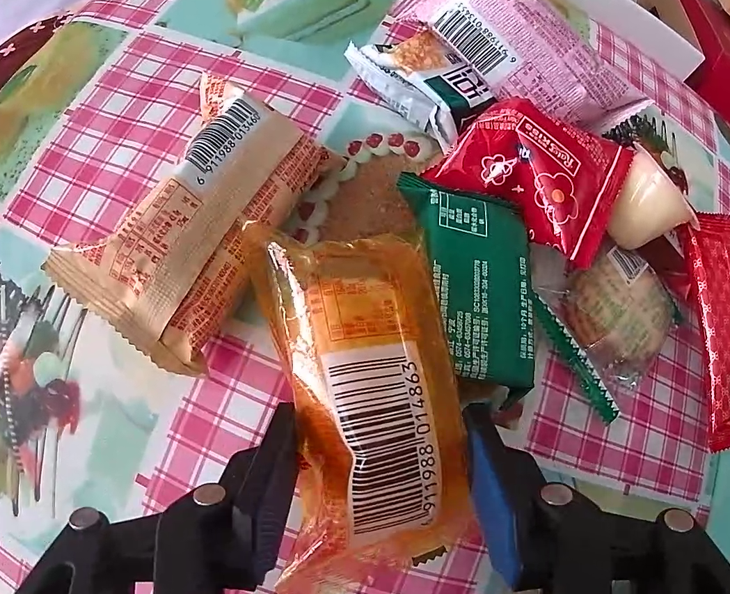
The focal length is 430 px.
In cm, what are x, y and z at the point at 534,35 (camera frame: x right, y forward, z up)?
(6.6, 13.7, 10.5)

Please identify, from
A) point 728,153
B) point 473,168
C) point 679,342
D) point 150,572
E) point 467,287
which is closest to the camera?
point 150,572

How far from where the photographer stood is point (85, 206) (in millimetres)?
151

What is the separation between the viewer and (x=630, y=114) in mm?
148

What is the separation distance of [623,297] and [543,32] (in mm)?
116

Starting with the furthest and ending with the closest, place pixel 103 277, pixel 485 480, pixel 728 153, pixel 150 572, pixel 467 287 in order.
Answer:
pixel 728 153 → pixel 467 287 → pixel 103 277 → pixel 485 480 → pixel 150 572

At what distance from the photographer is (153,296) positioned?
0.373 feet

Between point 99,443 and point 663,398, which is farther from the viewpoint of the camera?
point 663,398

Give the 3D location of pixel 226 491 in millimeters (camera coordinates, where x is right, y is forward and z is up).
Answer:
(-28, 77, -39)

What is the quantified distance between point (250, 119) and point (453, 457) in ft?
0.393

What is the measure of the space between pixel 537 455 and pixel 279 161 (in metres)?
0.145

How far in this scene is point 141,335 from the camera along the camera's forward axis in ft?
0.387

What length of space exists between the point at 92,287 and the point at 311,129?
0.370ft

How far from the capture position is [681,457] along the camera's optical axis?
162mm

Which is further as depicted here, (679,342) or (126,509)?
(679,342)

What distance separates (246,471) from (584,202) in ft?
0.457

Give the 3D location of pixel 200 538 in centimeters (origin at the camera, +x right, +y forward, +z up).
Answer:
(-3.0, 6.3, -4.3)

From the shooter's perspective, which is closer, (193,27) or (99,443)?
(99,443)

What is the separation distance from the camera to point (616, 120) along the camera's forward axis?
0.154 m

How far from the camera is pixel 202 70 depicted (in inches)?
7.04

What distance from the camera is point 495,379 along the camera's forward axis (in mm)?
131

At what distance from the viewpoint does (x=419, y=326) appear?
0.106 metres

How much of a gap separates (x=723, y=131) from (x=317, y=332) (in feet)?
1.210
